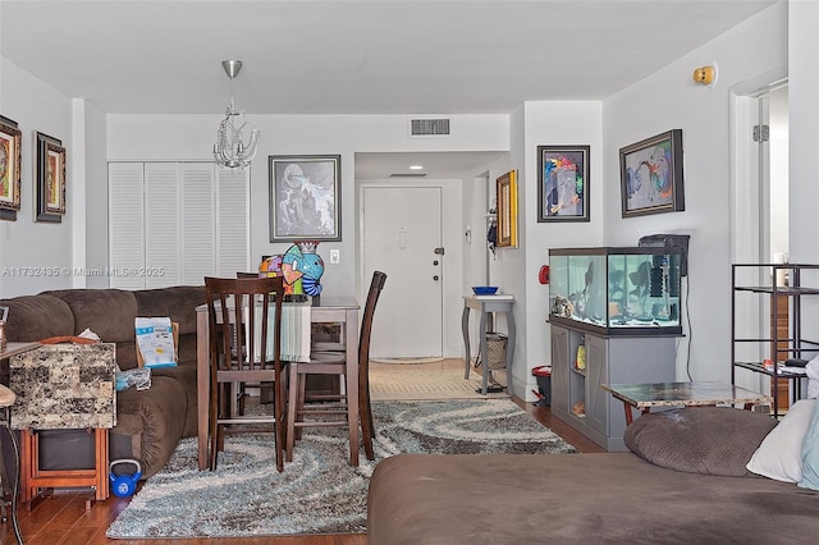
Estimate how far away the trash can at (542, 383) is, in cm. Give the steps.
Edges: (544, 365), (544, 405)
Real span ~ 30.7 cm
Span in the image = 405 - 365 = 40 px
Focal length ~ 810 px
Distance = focal length * real span / span in the image = 810 * 30.7 / 40 = 621.7 cm
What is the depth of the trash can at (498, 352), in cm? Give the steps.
Edges: (496, 332), (498, 370)
Real span ~ 32.7 cm
Span in the image = sqrt((498 - 496)**2 + (370 - 332)**2) = 38 px
Distance = focal length * real span / span in the image = 810 * 32.7 / 38 = 697.0 cm
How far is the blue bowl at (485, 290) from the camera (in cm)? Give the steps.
Edges: (472, 289), (498, 289)
Real span ~ 22.9 cm
Span in the image = 498 - 472 = 26 px
Distance = focal length * real span / span in the image = 810 * 22.9 / 26 = 713.4 cm
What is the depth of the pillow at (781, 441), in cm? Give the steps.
Edges: (800, 400), (784, 482)
Real span ~ 24.8 cm
Span in the image = sqrt((800 - 784)**2 + (482 - 400)**2) = 84 px
Distance = focal length * real span / span in the image = 810 * 24.8 / 84 = 239.1 cm
